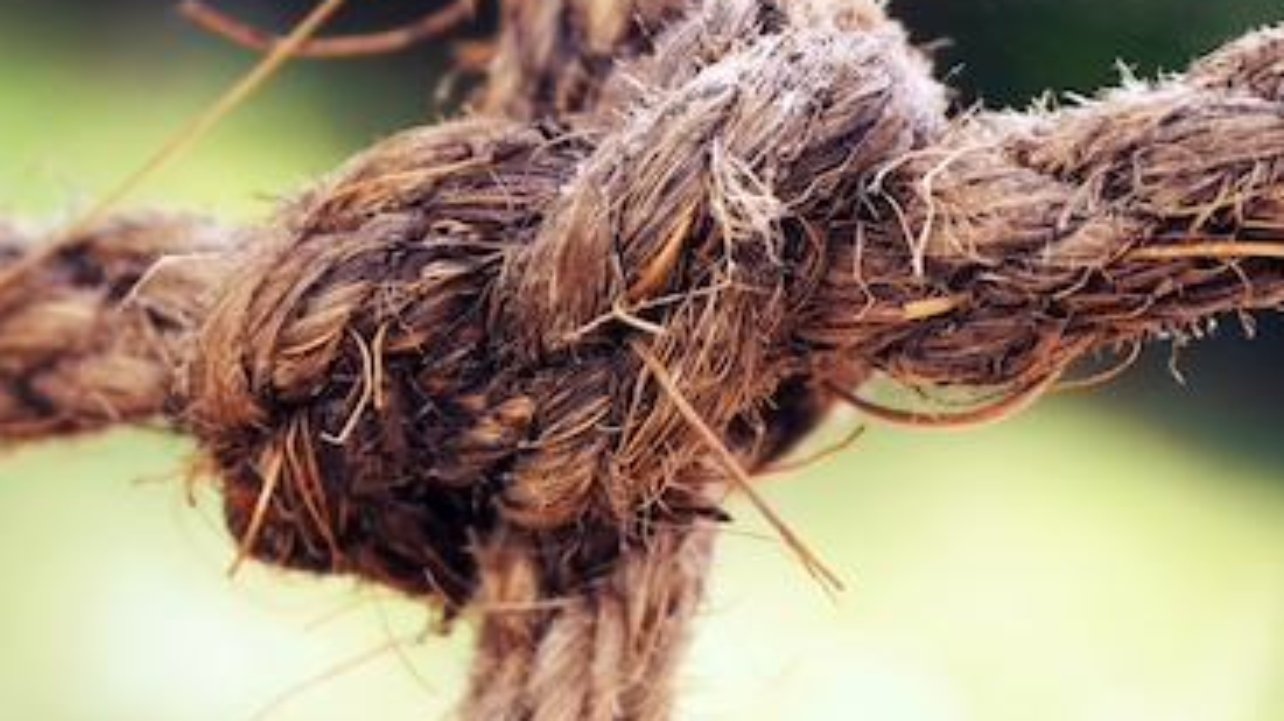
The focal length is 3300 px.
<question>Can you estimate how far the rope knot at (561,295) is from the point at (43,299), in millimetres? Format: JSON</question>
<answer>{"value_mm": 84}</answer>
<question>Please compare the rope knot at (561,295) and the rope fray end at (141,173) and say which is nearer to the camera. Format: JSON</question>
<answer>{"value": "rope knot"}</answer>
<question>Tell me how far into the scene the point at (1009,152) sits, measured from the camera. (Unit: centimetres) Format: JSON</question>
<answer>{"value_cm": 28.0}</answer>
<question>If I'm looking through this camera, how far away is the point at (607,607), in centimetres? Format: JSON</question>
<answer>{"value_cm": 29.5}</answer>
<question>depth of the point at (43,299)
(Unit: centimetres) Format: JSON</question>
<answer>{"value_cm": 34.4}</answer>
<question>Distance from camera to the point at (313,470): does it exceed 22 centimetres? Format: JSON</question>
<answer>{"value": true}</answer>
